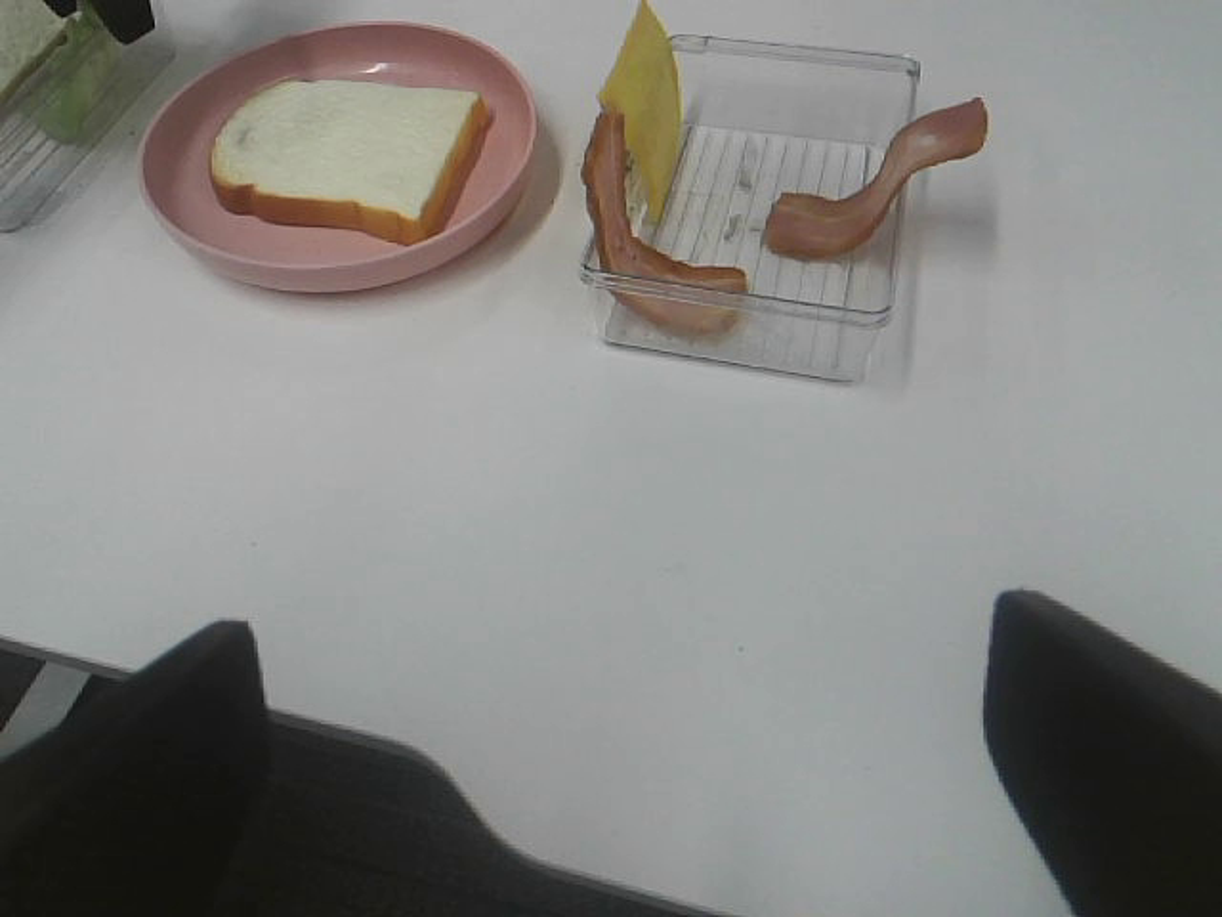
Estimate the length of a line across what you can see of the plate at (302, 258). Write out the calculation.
Actual span: about 19.4 cm
Opposite edges: (146, 198), (535, 120)
Apparent span = sqrt((535 - 146)^2 + (198 - 120)^2) = 397 px
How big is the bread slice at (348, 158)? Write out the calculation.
Actual span: about 13.1 cm
Opposite edges: (213, 147), (468, 169)
Apparent span = sqrt((468 - 213)^2 + (169 - 147)^2) = 256 px
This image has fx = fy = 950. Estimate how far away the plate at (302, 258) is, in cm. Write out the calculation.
Distance = focal length * actual span / apparent span = 950 * 19.4 / 397 = 46.4 cm
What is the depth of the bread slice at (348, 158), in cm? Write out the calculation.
Distance = focal length * actual span / apparent span = 950 * 13.1 / 256 = 48.6 cm
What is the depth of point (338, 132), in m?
0.50
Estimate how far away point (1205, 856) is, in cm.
8.1
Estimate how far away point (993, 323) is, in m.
0.44
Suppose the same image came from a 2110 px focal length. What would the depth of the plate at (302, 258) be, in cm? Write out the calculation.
Distance = focal length * actual span / apparent span = 2110 * 19.4 / 397 = 103.1 cm
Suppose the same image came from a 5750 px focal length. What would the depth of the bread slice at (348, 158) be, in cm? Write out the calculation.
Distance = focal length * actual span / apparent span = 5750 * 13.1 / 256 = 294.2 cm
